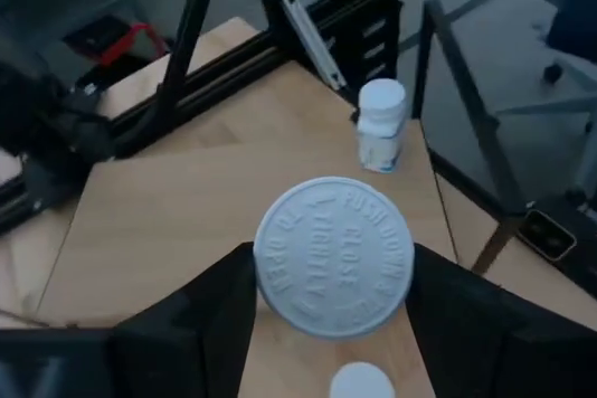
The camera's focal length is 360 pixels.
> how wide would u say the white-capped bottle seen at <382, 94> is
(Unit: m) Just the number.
0.042
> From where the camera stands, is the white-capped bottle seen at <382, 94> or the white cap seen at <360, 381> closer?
white cap
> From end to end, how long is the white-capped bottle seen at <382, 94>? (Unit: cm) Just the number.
9.0
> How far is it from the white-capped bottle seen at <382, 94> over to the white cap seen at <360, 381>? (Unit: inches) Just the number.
8.9
